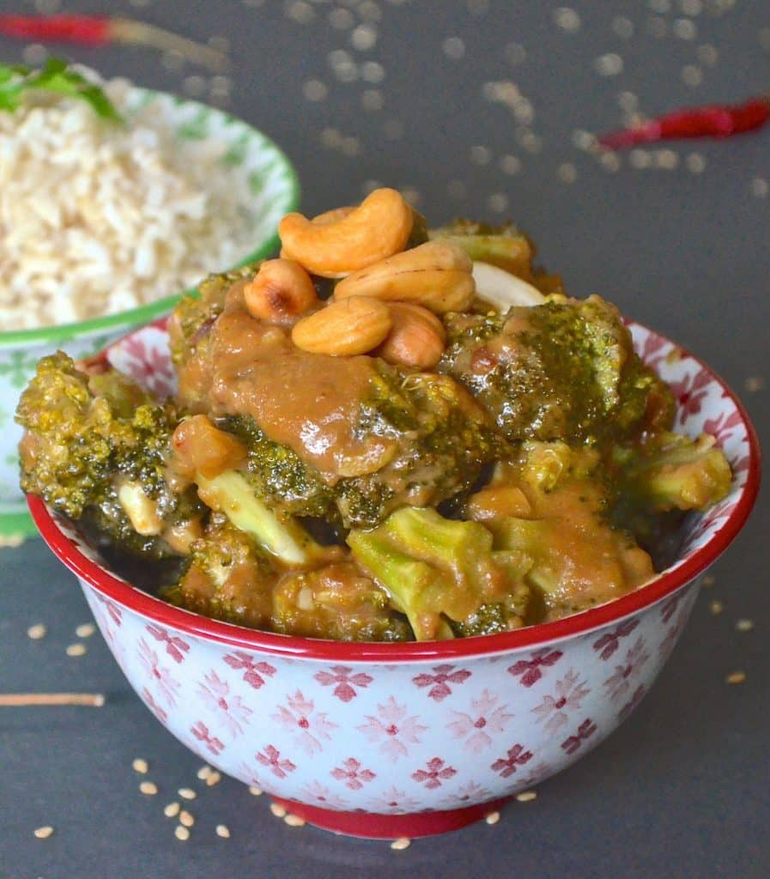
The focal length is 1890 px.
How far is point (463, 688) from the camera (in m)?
0.32
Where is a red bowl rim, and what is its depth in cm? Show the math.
Position in the image: (412, 649)
Edge pixels: (90, 585), (729, 543)
Span in the image = √((729 - 90)² + (585 - 543)²) = 640 px
Physical span ≈ 10.6 cm
Distance = focal length · physical span / span in the image = 1890 · 10.6 / 640 = 31.3 cm
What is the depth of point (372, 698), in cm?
31.6
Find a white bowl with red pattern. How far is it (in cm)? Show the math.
Position in the image: (409, 693)
Edge pixels: (150, 708), (688, 614)
Span in the image = √((688 - 150)² + (708 - 614)²) = 546 px
Physical span ≈ 9.4 cm
Distance = focal length · physical span / span in the image = 1890 · 9.4 / 546 = 32.5 cm
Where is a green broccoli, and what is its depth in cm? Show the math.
Position in the image: (104, 457)
Edge pixels: (37, 369), (183, 552)
Span in the image = √((183 - 37)² + (552 - 369)²) = 234 px
Physical span ≈ 4.3 cm
Distance = focal length · physical span / span in the image = 1890 · 4.3 / 234 = 34.7 cm
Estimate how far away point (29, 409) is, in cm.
35.4
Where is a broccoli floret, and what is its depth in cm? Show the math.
Position in the image: (557, 372)
Edge pixels: (450, 342), (671, 405)
Span in the image = √((671 - 450)² + (405 - 342)²) = 230 px
Physical span ≈ 4.1 cm
Distance = focal length · physical span / span in the image = 1890 · 4.1 / 230 = 33.7 cm
